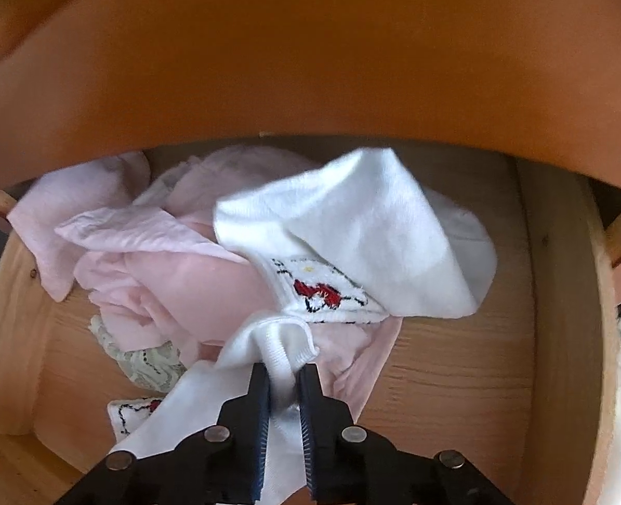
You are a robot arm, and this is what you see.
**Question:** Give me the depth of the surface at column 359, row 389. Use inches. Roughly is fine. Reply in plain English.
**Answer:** The surface at column 359, row 389 has a depth from the camera of 6 in.

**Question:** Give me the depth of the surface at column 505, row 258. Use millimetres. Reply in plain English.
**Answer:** Measured from the camera, the surface at column 505, row 258 is 165 mm away.

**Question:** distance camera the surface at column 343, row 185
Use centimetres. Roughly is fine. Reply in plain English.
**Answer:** The camera sees the surface at column 343, row 185 at a depth of 12 cm.

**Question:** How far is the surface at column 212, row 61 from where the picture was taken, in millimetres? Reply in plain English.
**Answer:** Looking through the camera, the surface at column 212, row 61 is about 66 mm away.

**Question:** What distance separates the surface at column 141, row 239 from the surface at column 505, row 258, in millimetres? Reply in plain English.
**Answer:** The actual distance between the surface at column 141, row 239 and the surface at column 505, row 258 is close to 194 mm.

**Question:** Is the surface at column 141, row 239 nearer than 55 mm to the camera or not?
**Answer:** No

